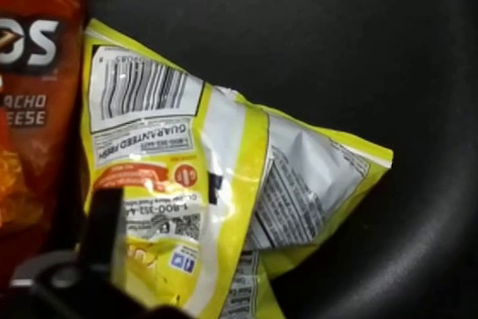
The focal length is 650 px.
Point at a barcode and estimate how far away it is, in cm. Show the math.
Position in the image: (143, 88)
Edges: (103, 88), (185, 88)
Span in pixels = 185 − 103 = 82 px
Actual span ≈ 3.1 cm
Depth = focal length × actual span / span in pixels = 650 × 3.1 / 82 = 24.6 cm
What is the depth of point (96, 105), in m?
0.237
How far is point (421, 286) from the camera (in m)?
0.268
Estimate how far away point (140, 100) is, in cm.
22.8
